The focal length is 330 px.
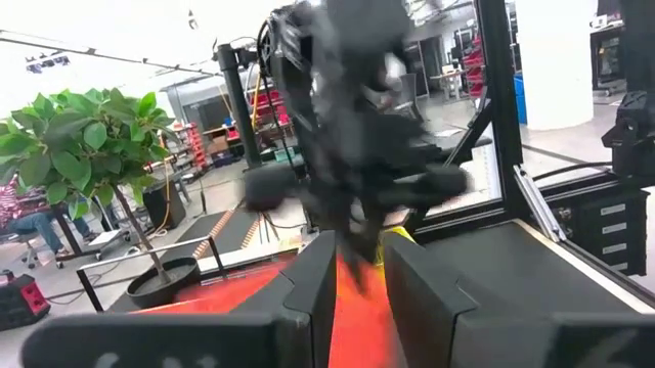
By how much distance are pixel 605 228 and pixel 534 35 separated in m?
3.489

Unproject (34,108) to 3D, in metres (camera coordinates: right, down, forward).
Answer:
(-0.381, -0.101, 0.422)

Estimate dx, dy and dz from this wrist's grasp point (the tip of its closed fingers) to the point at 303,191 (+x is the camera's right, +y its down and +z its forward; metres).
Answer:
(-0.031, -0.016, 0.144)

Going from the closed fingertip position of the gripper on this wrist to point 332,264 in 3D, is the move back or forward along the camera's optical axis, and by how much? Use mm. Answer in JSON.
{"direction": "back", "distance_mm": 29}

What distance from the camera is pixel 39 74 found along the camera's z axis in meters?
3.441

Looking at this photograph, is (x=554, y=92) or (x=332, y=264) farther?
(x=554, y=92)

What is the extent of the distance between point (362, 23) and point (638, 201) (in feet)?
2.369

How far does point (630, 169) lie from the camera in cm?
62.1

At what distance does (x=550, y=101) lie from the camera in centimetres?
355.4

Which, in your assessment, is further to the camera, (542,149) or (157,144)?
(542,149)

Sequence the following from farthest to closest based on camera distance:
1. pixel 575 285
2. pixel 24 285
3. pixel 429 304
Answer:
pixel 24 285 > pixel 575 285 > pixel 429 304

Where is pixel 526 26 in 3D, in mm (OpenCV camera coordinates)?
(1978, -1628, 3309)

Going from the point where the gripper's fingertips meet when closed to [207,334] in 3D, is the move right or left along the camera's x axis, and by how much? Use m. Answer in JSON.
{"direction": "left", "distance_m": 0.023}

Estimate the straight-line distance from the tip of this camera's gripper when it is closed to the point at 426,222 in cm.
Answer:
59.5

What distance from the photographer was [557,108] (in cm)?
356.9

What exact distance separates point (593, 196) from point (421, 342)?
73.7 centimetres

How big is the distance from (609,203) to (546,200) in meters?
0.119

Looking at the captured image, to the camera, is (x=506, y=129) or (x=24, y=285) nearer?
(x=506, y=129)

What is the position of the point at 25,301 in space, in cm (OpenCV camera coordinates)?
(-254.5, 95.0, 273.8)

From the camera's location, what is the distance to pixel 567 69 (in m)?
3.404

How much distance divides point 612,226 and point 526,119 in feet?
11.754

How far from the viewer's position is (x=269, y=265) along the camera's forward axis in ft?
2.306

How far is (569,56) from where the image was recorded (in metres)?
3.352

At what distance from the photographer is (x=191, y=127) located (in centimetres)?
450.7

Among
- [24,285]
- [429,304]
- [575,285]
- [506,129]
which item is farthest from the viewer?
[24,285]

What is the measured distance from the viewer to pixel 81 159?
430mm

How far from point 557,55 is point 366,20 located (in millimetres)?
4124
